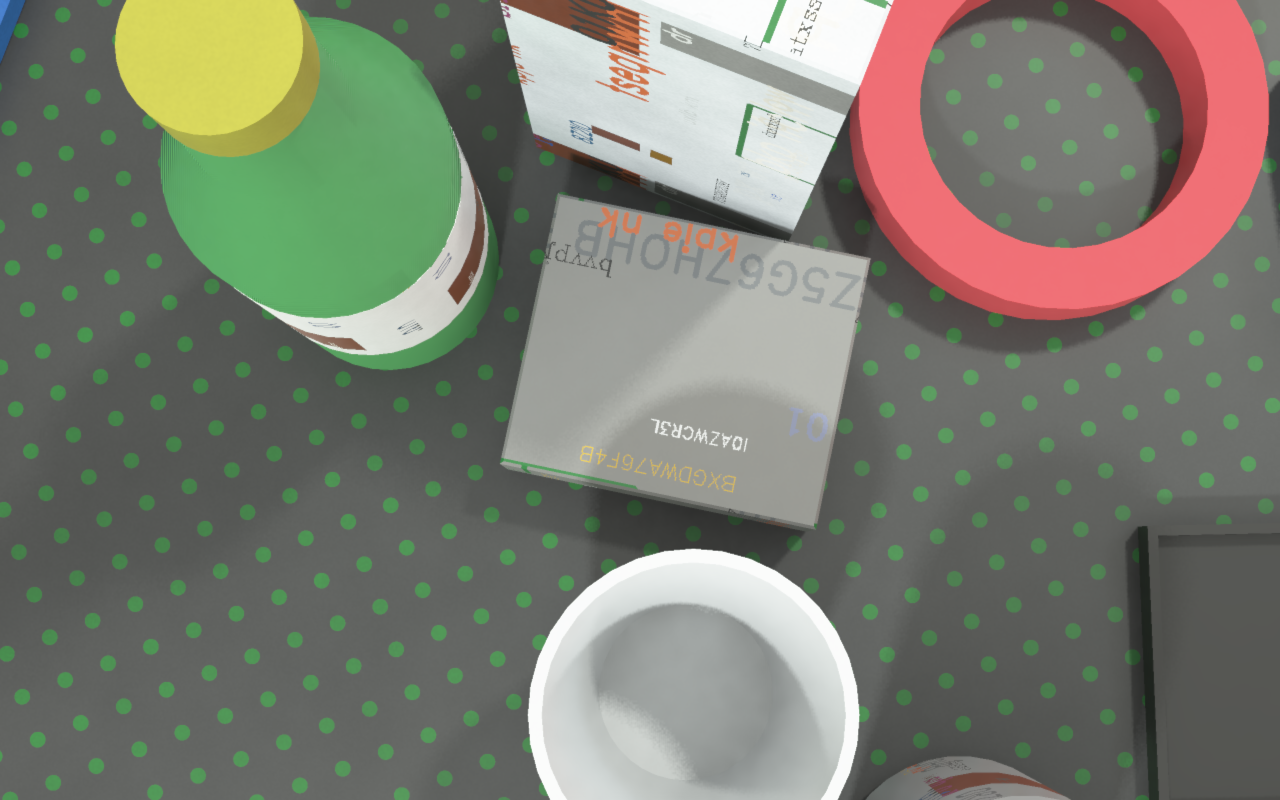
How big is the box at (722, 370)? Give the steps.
True span: about 8.2 cm
Endpoints: (529, 331), (842, 395)
Span in pixels = sqrt((842 - 529)^2 + (395 - 331)^2) = 319 px
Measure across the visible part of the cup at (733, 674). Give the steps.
True span: about 7.2 cm
Endpoints: (534, 674), (852, 674)
Span in pixels = 852 - 534 = 318 px
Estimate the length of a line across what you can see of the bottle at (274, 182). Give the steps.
True span: about 5.9 cm
Endpoints: (175, 225), (443, 110)
Span in pixels = sqrt((443 - 175)^2 + (225 - 110)^2) = 292 px
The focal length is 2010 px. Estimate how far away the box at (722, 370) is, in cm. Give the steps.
Distance = focal length * true span / span in pixels = 2010 * 8.2 / 319 = 51.7 cm
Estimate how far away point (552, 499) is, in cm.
54.6
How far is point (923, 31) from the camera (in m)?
0.532
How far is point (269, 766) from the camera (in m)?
0.540
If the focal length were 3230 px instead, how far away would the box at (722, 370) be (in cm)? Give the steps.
Distance = focal length * true span / span in pixels = 3230 * 8.2 / 319 = 83.0 cm
